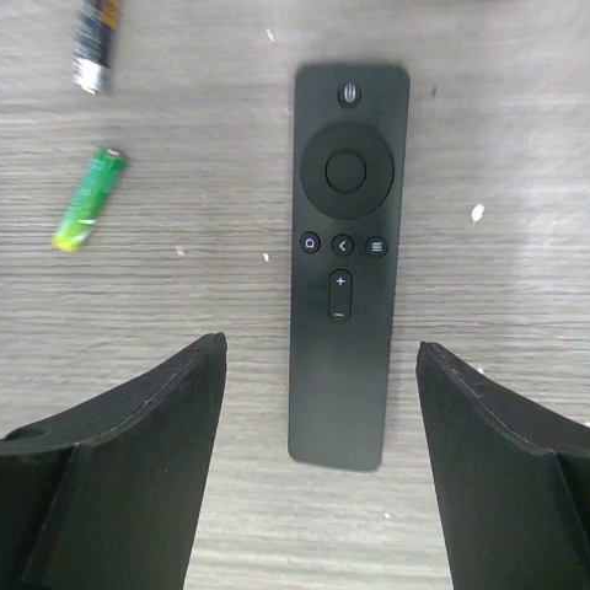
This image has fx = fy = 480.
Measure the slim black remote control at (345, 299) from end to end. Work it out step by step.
Actual span ≈ 14.8 cm
Endpoints: (341, 467), (352, 65)
Apparent span = √((352 - 341)² + (467 - 65)²) = 402 px
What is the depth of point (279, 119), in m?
0.172
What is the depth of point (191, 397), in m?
0.116
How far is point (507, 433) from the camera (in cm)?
8.0
